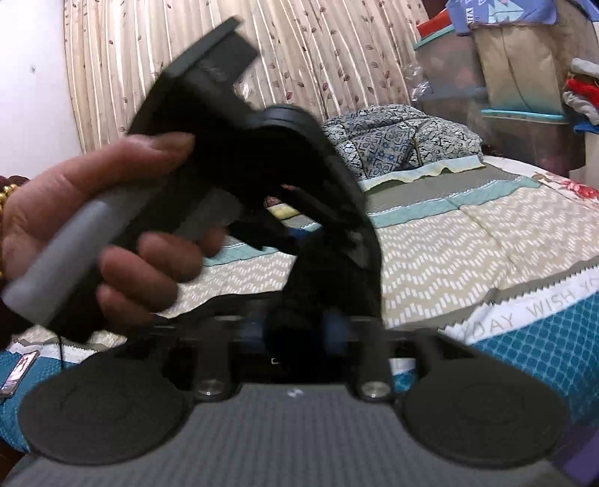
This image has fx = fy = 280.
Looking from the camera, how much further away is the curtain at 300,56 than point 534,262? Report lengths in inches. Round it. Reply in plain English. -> About 37in.
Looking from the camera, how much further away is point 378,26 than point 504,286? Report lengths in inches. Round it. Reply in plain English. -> About 35in.
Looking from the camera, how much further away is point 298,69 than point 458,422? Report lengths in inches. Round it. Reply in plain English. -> About 48in.
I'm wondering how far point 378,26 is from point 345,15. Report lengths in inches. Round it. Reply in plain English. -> It comes to 8in.
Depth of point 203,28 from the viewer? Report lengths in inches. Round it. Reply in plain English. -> Maybe 45in.
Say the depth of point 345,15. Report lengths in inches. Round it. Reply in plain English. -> Maybe 45in.
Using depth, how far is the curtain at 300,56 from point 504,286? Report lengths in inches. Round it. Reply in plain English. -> Around 56in, point to point.
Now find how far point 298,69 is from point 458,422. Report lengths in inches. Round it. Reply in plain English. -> About 61in apart.
